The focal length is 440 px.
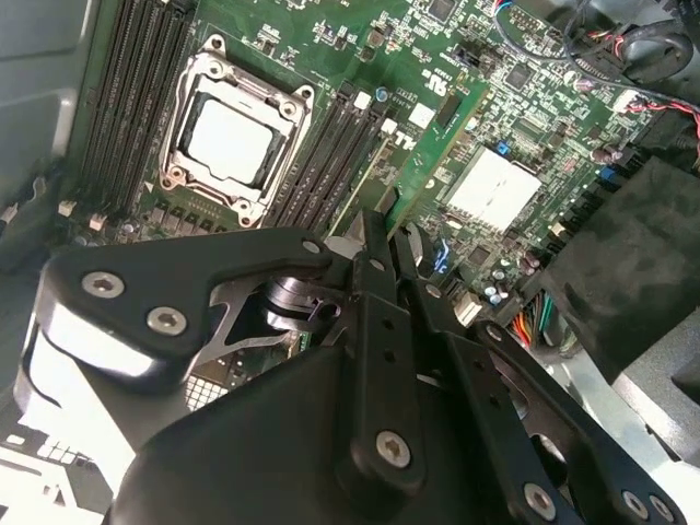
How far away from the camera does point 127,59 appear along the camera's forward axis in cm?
24.5

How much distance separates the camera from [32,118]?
0.232 meters

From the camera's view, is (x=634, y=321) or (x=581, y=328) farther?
(x=581, y=328)

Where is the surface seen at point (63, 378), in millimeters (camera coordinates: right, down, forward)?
(-49, 20, 73)

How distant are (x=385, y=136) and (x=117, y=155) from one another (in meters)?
0.170

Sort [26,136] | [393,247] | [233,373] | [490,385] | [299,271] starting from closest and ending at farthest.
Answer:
[490,385] < [299,271] < [393,247] < [26,136] < [233,373]

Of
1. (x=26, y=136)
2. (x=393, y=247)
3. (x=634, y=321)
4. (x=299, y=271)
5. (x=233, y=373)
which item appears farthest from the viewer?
(x=233, y=373)

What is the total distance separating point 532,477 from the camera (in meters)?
0.071

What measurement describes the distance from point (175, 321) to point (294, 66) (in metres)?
0.211

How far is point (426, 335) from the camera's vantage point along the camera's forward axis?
0.112 meters

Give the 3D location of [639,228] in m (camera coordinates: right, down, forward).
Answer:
(0.154, -0.016, 0.227)

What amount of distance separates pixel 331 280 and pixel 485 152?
0.177 m

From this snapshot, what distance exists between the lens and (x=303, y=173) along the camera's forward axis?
0.275 metres

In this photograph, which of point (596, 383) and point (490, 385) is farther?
point (596, 383)

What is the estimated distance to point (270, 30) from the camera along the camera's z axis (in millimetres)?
238

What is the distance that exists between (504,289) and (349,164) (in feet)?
0.470

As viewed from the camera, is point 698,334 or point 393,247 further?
point 698,334

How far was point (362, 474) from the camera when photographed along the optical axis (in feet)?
0.200

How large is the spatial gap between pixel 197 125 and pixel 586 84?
8.93 inches

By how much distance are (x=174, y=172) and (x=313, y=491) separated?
0.254m

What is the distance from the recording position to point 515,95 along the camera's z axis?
0.830ft

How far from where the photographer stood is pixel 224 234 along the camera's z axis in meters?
0.104

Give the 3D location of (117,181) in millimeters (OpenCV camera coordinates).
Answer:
(-151, -51, 282)
